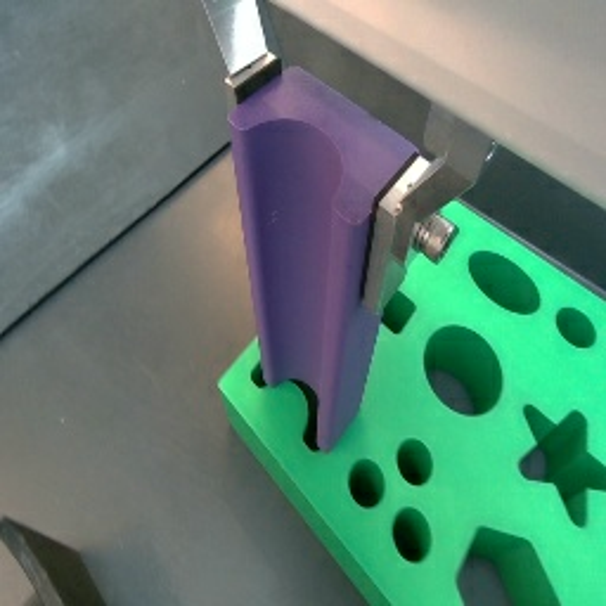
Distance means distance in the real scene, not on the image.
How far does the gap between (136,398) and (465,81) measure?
28.6 cm

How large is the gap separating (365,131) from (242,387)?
0.521ft

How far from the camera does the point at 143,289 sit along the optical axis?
0.339 m

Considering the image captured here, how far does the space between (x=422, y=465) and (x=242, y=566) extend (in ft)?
0.410

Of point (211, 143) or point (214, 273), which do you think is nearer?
point (214, 273)

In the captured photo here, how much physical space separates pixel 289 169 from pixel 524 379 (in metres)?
0.198

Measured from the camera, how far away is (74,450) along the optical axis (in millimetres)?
273

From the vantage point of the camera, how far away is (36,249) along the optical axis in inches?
13.01

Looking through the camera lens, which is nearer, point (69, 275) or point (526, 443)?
point (526, 443)

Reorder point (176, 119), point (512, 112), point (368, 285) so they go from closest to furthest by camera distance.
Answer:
1. point (512, 112)
2. point (368, 285)
3. point (176, 119)

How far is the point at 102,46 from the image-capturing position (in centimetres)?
36.3

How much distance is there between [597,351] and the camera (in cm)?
24.6

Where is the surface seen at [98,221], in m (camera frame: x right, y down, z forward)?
(-0.193, -0.060, 0.357)

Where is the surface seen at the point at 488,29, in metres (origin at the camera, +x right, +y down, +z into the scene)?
(0.034, -0.036, 0.064)

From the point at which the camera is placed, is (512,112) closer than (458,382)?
Yes

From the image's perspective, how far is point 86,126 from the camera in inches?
13.99

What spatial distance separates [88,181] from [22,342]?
0.412 feet

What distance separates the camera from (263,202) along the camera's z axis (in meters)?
0.139

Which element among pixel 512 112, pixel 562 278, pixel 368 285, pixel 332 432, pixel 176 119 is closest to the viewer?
pixel 512 112

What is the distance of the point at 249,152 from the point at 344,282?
46 millimetres

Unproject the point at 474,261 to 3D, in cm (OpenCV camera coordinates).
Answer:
(14.2, -2.5, 29.2)

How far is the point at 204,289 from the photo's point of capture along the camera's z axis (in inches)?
13.30

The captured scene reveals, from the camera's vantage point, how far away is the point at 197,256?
357 mm
